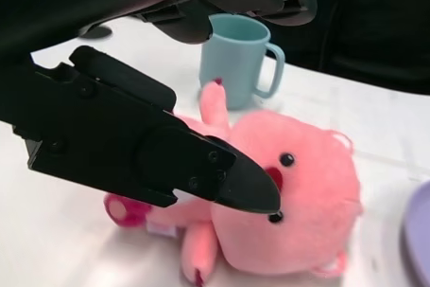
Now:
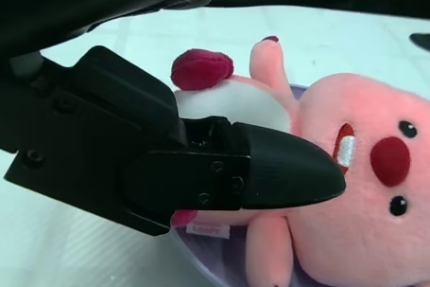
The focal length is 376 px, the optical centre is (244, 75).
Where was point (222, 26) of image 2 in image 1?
[415, 113]
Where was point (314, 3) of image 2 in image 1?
out of view
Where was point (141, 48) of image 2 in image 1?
[352, 124]
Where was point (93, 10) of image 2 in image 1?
on the gripper
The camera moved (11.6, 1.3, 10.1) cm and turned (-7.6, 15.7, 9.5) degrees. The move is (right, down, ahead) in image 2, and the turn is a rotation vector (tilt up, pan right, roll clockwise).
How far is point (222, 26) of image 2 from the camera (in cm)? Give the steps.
Same point in image 1: (415, 113)
Lens distortion: small
Corrected for the turn = (415, 113) rotated by (7.6, -15.7, -9.5) degrees = (302, 44)
Disparity in x = 302 - 222 = 80 px
Pixels from centre = 302 - 244 = 58 px
Depth = (focal length * move right - pixels from centre * move ahead) / disparity = (376 * 11.6 - 58 * 10.1) / 80 = (4361.6 - 585.8) / 80 = 3775.8 / 80 = 47.2 cm
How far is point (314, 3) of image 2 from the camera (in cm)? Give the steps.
Same point in image 1: out of view, so can't triangulate
Depth ~ 85.4 cm
